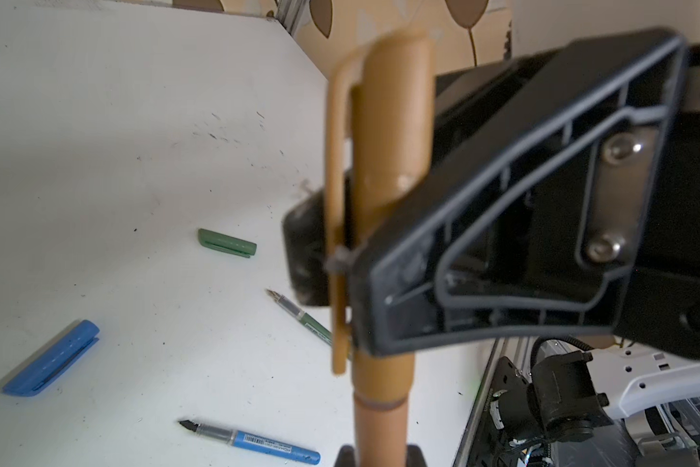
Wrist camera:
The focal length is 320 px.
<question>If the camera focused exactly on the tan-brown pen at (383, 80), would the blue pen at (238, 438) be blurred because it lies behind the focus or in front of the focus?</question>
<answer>behind the focus</answer>
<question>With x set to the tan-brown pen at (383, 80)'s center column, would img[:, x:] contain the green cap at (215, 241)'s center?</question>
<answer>no</answer>
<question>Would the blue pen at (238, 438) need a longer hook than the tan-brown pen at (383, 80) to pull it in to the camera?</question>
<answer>yes</answer>
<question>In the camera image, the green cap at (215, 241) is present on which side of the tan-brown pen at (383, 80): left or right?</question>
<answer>left</answer>
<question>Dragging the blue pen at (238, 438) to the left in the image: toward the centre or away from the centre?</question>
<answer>away from the centre</answer>
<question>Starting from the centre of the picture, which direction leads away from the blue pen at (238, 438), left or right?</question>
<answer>right</answer>
